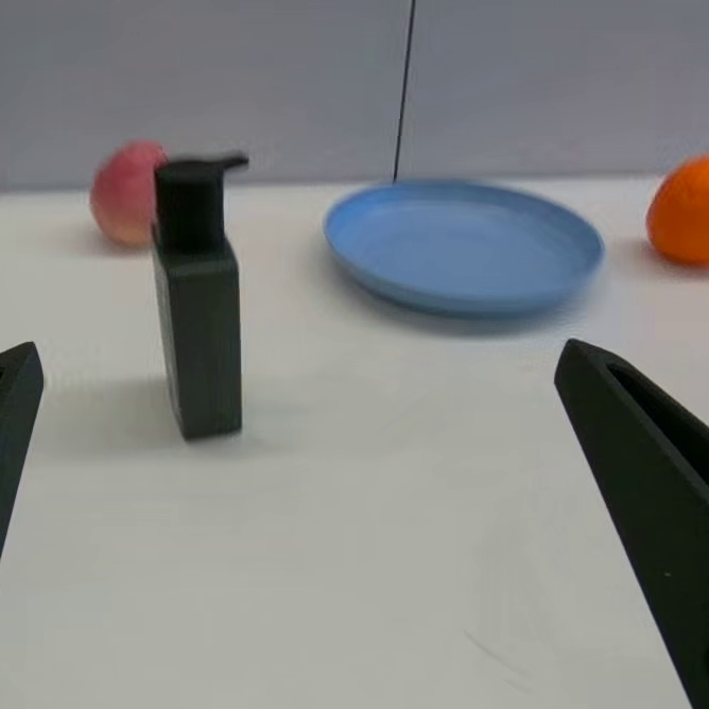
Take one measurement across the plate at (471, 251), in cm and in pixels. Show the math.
Actual size ≈ 19.4 cm
Opposite edges: (325, 232), (599, 266)
Size in pixels = sqrt((599 - 325)^2 + (266 - 232)^2) = 276 px
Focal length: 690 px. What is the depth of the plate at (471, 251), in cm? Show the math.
Depth = focal length * actual size / size in pixels = 690 * 19.4 / 276 = 48.5 cm
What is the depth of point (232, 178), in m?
0.653
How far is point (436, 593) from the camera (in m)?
0.287
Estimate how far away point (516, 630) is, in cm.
27.2
